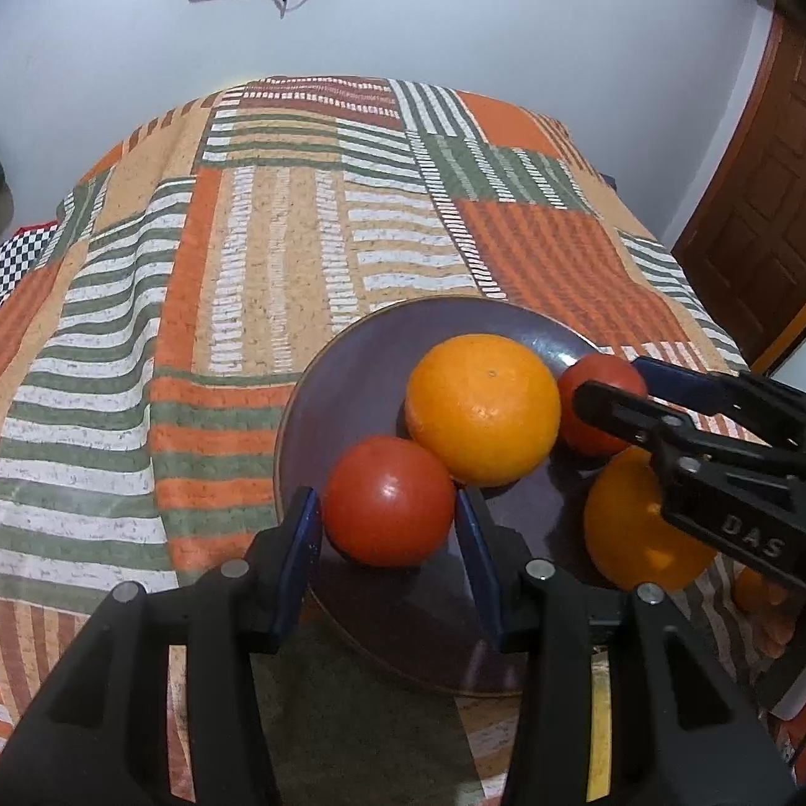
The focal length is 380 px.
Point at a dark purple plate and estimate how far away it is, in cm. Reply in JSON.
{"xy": [412, 619], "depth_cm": 12.3}
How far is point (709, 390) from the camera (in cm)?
12.8
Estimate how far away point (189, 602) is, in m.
0.07
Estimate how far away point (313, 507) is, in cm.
10.8
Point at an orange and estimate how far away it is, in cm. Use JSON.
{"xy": [481, 404], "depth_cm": 13.0}
